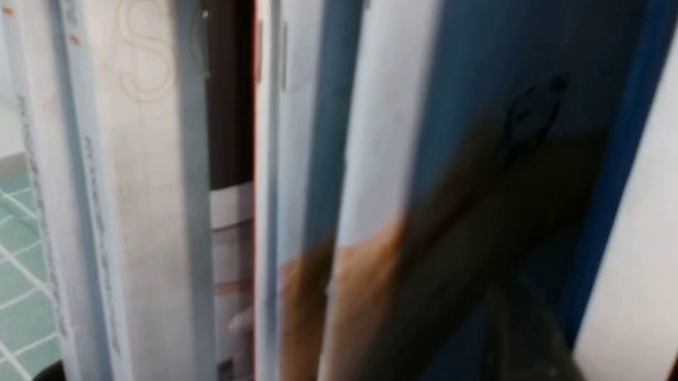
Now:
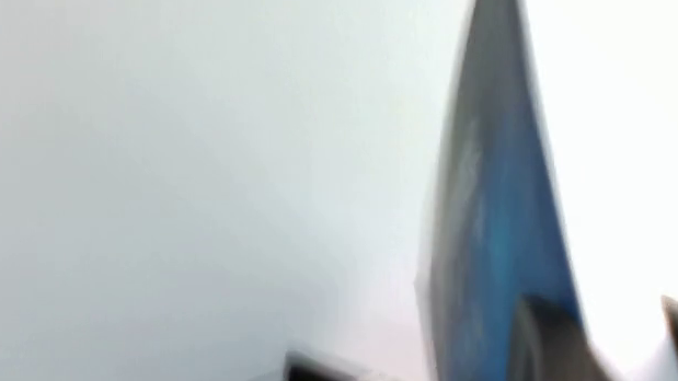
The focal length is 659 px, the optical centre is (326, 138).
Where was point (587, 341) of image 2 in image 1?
on the gripper
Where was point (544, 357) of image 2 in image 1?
on the gripper
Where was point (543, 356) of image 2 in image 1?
on the gripper
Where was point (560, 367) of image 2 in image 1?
on the gripper
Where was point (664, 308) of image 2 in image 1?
on the gripper
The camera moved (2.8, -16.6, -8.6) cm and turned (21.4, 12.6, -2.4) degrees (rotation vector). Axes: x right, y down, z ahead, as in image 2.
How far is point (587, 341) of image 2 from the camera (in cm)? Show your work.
Same point in image 1: it moves with the camera, so can't triangulate
Depth ≈ 8.9 cm
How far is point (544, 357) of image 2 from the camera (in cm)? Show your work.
Same point in image 1: it moves with the camera, so can't triangulate
Depth ≈ 8.5 cm
